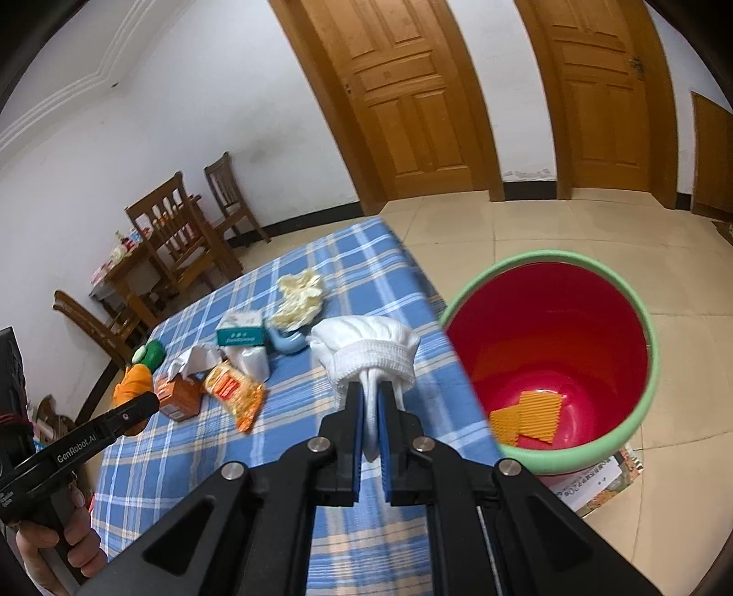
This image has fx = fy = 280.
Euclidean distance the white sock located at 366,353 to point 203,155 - 277.0 cm
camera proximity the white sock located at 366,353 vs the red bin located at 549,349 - the white sock
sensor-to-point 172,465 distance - 22.7 cm
